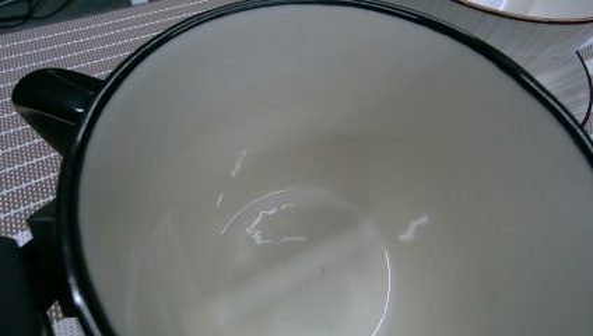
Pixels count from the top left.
Point 550,53 — depth?
(A) 13.6 cm (B) 9.3 cm (C) 19.8 cm
Answer: A
Based on this photo, what's the distance between point 520,52 and point 122,13?
(A) 25.3 cm (B) 52.6 cm
Answer: A
Compute the depth difference, point 72,42 minus point 567,45.
(A) 3.4 cm (B) 7.0 cm (C) 1.6 cm
Answer: B
Depth reading at point 0,193?
(A) 6.9 cm (B) 29.4 cm (C) 14.3 cm
Answer: C
Which lies at the greater depth: point 520,52 or point 122,13?
(A) point 122,13 (B) point 520,52
Answer: A
How far off is point 122,35 from whoever took this picture?
(A) 48.6 cm (B) 13.8 cm (C) 21.0 cm (D) 31.9 cm
Answer: C
how far apart point 72,42 and point 0,193
(A) 16.8 cm (B) 5.3 cm (C) 7.8 cm (D) 11.4 cm
Answer: D
